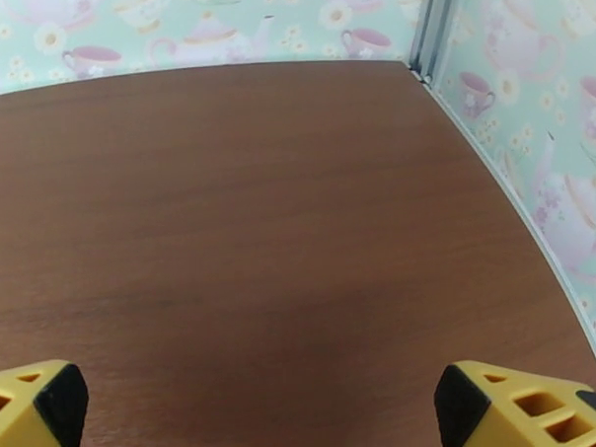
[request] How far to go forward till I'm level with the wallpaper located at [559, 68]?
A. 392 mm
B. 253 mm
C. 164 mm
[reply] B.
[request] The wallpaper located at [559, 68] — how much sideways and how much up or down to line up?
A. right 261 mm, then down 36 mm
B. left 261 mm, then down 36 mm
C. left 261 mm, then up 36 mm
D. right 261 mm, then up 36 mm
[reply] D.
